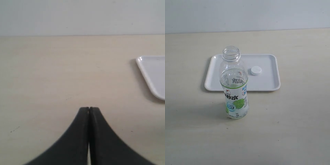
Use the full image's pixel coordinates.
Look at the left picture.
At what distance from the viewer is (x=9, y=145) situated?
280 millimetres

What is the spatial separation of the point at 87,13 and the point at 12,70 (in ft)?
0.982

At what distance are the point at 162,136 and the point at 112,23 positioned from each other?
16.52 inches

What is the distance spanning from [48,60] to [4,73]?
0.115m

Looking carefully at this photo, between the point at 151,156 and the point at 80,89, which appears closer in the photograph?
the point at 151,156

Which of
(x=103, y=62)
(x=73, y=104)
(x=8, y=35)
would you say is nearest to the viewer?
(x=73, y=104)

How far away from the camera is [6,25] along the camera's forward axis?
58.2 cm

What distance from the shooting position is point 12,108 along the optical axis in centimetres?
34.3

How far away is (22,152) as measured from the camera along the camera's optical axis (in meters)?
0.271

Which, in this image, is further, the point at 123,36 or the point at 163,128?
the point at 123,36

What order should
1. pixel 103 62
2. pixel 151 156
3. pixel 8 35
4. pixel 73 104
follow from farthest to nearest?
pixel 8 35 → pixel 103 62 → pixel 73 104 → pixel 151 156

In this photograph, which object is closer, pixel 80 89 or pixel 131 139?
pixel 131 139

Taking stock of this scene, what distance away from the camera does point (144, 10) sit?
1.815ft

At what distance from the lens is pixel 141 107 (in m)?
0.329

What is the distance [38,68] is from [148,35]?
39.8 centimetres

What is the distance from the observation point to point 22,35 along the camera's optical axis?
60.7cm

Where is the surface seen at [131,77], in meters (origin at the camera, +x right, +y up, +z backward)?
(0.118, 0.013, -0.405)

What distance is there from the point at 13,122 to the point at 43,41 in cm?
34.1

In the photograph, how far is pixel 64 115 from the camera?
32.1cm

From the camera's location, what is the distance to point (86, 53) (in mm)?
504

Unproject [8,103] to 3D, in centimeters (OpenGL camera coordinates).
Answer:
(-14.9, -4.3, -35.3)

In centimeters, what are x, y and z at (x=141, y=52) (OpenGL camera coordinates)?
(17.6, 8.8, -49.4)

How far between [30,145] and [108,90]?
0.186 metres
